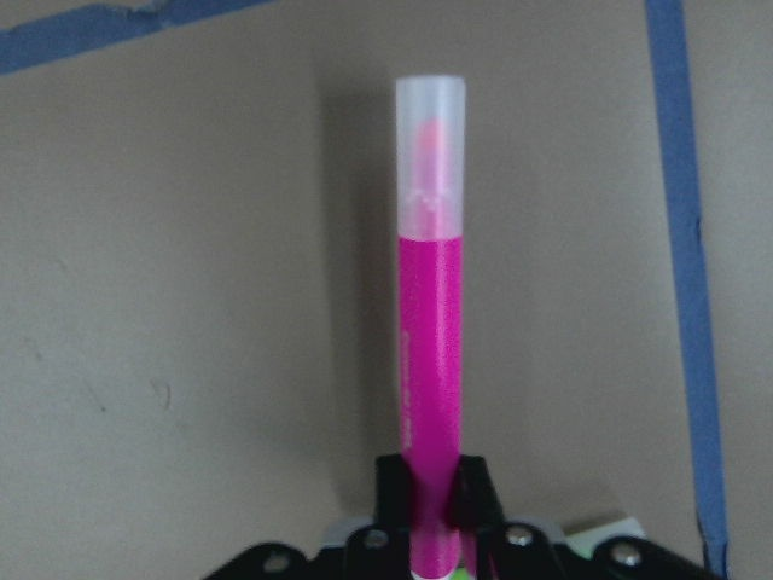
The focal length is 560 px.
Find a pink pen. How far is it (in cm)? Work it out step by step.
Location: (430, 102)
Edges: (400, 327), (460, 327)
Apparent size = 460 − 400 = 60 px
True size ≈ 1.4 cm
Depth = focal length × true size / apparent size = 560 × 1.4 / 60 = 13.1 cm
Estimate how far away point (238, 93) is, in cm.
14.4
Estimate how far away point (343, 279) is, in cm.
15.8
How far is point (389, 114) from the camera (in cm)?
14.6
